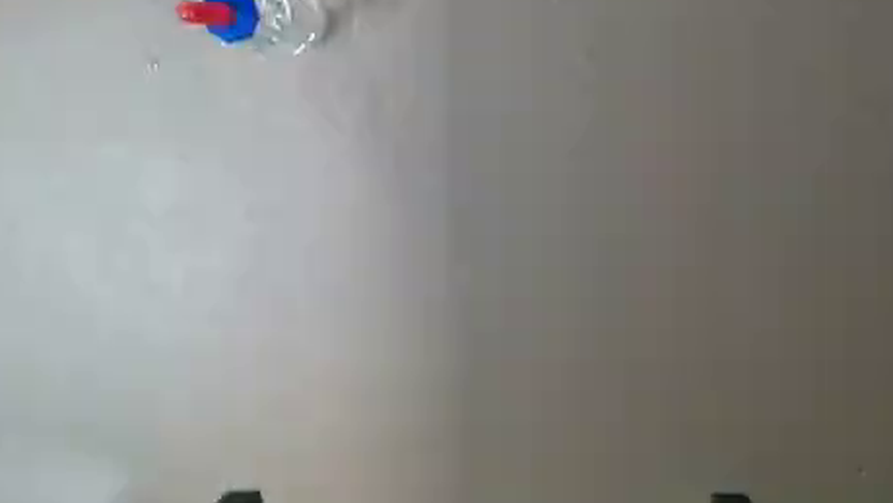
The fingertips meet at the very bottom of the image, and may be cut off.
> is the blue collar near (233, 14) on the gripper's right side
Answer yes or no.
No
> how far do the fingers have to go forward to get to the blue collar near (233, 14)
334 millimeters
